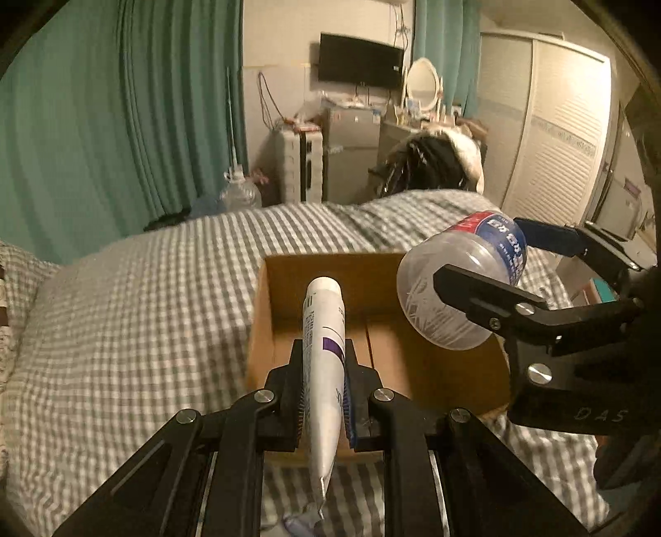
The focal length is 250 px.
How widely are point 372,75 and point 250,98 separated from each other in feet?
3.19

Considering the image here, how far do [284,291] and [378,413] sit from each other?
0.21 metres

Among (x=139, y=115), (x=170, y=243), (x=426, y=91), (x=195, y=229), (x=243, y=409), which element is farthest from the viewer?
(x=426, y=91)

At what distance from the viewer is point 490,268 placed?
0.294ft

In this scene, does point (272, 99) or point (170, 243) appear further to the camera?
point (272, 99)

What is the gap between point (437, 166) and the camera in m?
1.01

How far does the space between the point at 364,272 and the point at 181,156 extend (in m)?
1.96

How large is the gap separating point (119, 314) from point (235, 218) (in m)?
0.29

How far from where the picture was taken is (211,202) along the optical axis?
5.343 feet

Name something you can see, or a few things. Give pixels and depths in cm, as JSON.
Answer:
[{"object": "open cardboard box", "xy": [434, 358], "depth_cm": 28.1}, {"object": "white tube", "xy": [325, 351], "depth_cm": 9.2}, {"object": "checked bed", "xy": [144, 313], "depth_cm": 31.2}]

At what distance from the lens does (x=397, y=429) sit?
6.0cm

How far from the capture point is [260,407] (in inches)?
2.82

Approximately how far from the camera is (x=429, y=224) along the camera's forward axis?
1.572 ft

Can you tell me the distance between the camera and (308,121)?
1.53m

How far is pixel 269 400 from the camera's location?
0.08 meters

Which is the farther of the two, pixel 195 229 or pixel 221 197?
pixel 221 197

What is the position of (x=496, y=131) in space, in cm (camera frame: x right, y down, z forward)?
(166.8, -143.6, 166.2)

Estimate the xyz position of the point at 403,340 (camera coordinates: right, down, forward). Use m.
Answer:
(0.105, 0.072, 0.305)
